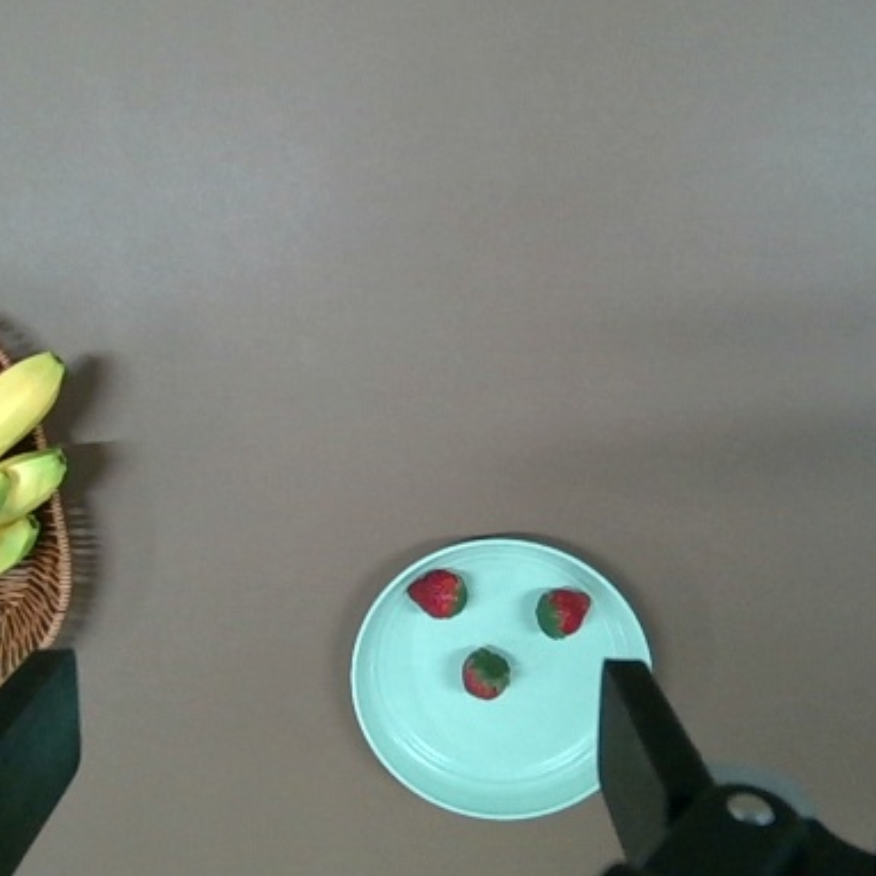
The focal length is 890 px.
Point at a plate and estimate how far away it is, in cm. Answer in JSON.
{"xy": [508, 758], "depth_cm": 61.4}
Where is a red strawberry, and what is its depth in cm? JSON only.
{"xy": [438, 591], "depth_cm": 57.9}
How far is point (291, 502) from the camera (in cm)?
60.5
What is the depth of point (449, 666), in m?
0.609
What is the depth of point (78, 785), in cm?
64.6
